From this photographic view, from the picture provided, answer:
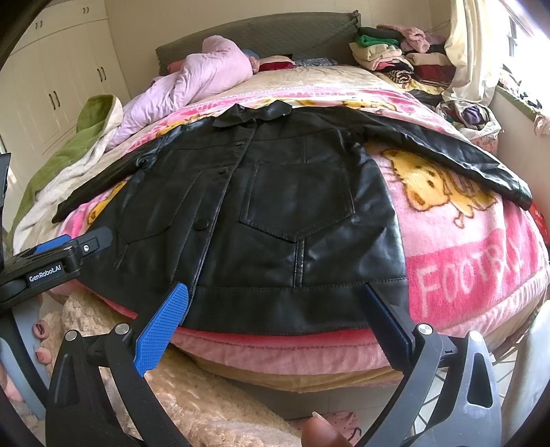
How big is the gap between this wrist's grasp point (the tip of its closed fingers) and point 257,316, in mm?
62

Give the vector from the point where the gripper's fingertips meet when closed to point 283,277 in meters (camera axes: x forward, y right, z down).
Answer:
(0.060, 0.008, 0.011)

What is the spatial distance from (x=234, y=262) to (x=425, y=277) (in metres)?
0.201

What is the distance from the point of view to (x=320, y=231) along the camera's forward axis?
0.698ft

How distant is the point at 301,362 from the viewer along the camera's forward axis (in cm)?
17.5

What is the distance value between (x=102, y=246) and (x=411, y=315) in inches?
11.38

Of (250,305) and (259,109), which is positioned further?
(259,109)

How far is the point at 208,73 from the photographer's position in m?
0.855

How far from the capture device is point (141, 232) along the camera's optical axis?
0.838 ft

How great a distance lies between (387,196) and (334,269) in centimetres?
11.1

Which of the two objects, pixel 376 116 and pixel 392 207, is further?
pixel 376 116

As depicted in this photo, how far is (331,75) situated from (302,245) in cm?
129.2

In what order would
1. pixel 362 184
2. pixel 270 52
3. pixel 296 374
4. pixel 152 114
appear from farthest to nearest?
pixel 270 52
pixel 152 114
pixel 362 184
pixel 296 374

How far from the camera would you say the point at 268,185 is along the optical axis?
27.9cm

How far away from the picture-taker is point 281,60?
1.441 meters

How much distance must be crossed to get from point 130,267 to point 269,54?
2.133 m

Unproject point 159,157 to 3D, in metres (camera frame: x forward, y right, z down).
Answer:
(0.412, -0.258, -0.153)

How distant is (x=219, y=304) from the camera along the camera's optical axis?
18.3 cm

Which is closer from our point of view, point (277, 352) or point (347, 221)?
point (277, 352)

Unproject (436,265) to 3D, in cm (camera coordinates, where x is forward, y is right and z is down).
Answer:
(17.6, 17.7, 4.4)

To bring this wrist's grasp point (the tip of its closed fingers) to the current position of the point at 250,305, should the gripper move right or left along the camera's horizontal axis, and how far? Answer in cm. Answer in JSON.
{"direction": "left", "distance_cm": 2.2}

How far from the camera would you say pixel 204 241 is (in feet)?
0.753

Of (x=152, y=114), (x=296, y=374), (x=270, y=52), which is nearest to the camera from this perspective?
(x=296, y=374)

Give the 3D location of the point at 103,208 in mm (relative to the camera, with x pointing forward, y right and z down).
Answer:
(297, -312, -31)

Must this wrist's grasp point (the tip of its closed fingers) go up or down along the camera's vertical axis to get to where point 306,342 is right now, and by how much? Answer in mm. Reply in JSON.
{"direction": "down", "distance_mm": 71}

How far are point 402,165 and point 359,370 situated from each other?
0.295 meters

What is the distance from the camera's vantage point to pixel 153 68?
1.736 m
